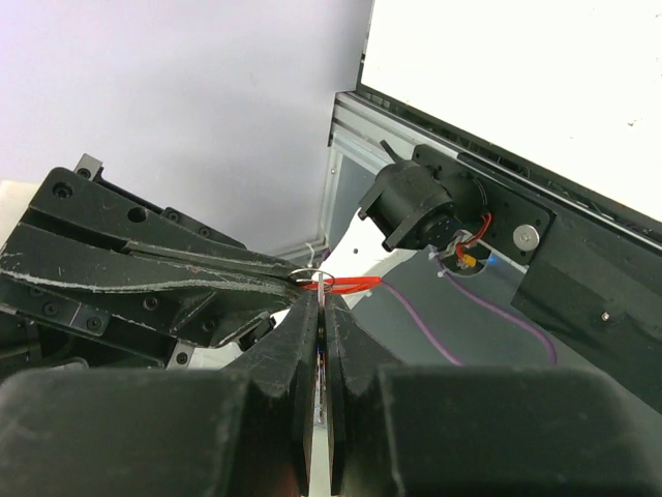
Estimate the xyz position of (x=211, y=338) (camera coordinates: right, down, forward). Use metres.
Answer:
(-0.059, 0.046, 0.204)

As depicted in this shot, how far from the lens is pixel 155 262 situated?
167 millimetres

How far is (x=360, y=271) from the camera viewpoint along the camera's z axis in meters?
0.446

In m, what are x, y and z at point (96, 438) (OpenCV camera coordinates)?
(-0.017, 0.014, 0.030)

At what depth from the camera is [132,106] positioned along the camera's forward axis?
1.606 ft

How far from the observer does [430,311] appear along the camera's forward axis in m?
0.604

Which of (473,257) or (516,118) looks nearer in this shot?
(516,118)

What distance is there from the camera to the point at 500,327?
507 mm

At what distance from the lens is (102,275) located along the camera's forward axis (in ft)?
0.542

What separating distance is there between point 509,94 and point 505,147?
5.5cm

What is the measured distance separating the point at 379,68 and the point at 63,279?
53.0cm

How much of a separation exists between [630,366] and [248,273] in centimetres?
41.2

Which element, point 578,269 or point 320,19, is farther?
point 320,19

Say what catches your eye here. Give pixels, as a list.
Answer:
- keyring (310, 274)

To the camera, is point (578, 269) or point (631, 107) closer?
point (631, 107)

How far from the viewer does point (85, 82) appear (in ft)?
1.471

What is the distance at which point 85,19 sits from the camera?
420 mm

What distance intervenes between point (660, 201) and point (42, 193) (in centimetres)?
43.8
